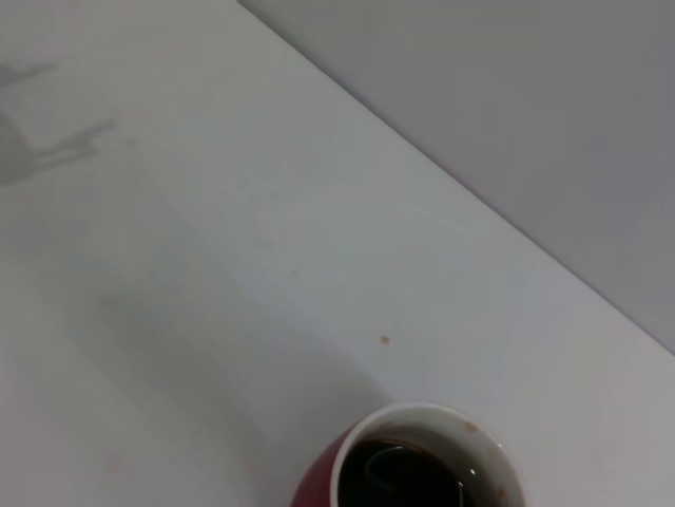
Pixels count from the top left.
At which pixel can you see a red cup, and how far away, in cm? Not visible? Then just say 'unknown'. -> <422, 465>, 30.2 cm
